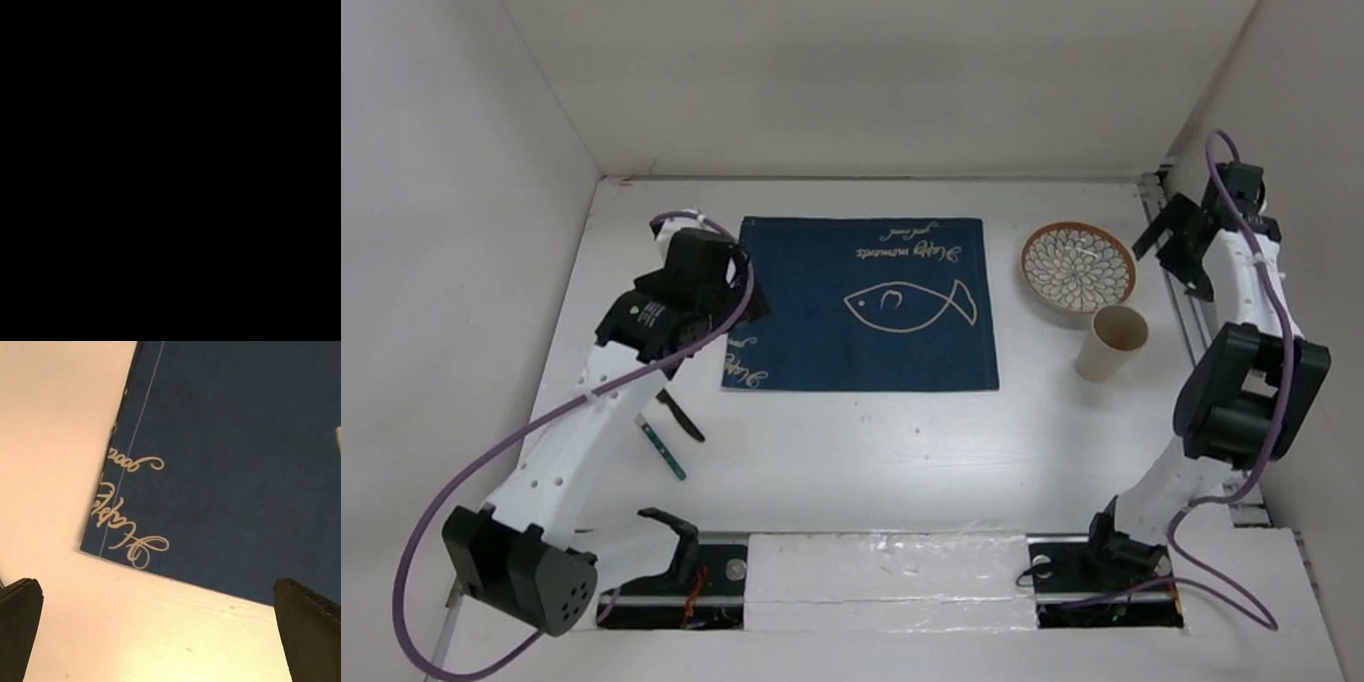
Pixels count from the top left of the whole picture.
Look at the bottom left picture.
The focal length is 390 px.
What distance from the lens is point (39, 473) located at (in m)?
0.336

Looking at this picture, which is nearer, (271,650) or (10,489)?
(10,489)

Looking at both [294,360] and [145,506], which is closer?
[145,506]

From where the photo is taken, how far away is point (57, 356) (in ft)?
1.111

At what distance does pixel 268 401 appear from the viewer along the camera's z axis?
36.7 centimetres

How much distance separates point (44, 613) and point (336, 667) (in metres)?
0.291

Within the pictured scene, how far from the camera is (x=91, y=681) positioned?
1.123 ft

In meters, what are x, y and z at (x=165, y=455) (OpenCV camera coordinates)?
(-0.004, -0.049, 0.352)

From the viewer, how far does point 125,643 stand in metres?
0.347

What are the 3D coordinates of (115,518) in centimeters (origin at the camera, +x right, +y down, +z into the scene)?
(-4.8, 0.7, 34.3)

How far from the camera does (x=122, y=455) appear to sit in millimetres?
345

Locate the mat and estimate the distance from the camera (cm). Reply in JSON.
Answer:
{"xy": [299, 448], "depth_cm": 37.2}

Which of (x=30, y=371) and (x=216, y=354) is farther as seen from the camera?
(x=216, y=354)

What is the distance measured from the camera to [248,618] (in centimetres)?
36.6

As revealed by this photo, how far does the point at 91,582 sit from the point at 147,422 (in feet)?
0.488

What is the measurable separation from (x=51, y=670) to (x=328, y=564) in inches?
10.96

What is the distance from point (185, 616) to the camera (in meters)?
0.356

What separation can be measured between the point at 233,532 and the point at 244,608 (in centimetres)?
7.3
